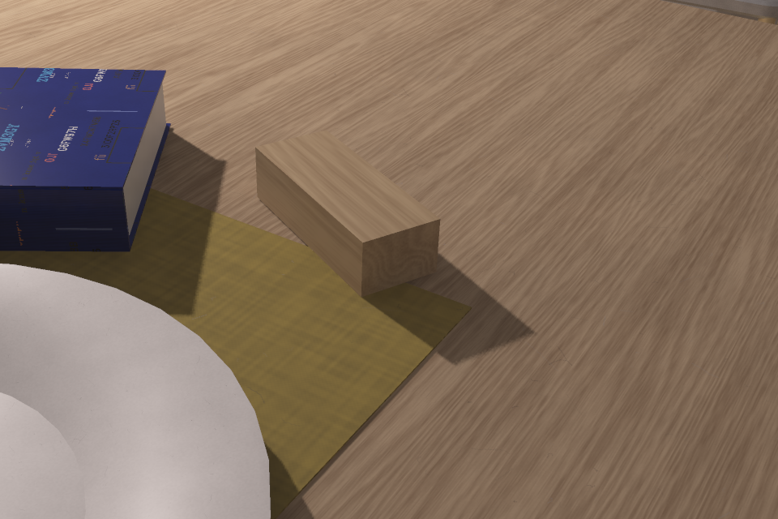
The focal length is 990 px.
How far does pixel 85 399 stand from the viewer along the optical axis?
313 mm

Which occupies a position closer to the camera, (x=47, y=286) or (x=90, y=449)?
(x=90, y=449)

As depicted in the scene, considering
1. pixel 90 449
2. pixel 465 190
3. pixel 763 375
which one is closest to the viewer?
pixel 90 449

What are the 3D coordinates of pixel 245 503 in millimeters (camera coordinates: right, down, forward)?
(-39, 66, 270)

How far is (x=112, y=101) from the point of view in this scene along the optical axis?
1.470 feet

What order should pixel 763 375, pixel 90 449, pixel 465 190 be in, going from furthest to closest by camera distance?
pixel 465 190 > pixel 763 375 > pixel 90 449

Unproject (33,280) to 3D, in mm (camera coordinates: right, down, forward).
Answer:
(-127, 7, 354)

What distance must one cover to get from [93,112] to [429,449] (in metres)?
0.228

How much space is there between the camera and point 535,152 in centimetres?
48.9

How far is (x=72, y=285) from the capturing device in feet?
1.155

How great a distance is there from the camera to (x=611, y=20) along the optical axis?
2.147ft

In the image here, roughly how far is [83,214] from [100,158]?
2.7cm

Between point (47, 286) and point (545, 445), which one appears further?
point (47, 286)

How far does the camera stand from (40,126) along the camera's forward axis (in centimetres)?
42.5

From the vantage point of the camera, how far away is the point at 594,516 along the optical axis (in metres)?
0.291

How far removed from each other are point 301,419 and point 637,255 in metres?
0.169

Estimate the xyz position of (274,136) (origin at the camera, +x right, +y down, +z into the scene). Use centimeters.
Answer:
(-5.7, -6.1, 49.2)

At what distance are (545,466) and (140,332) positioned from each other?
0.140 metres

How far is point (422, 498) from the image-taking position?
29.5 cm

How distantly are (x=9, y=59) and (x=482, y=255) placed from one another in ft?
1.038

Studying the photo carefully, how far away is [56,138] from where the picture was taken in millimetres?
416

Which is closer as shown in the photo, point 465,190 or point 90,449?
point 90,449
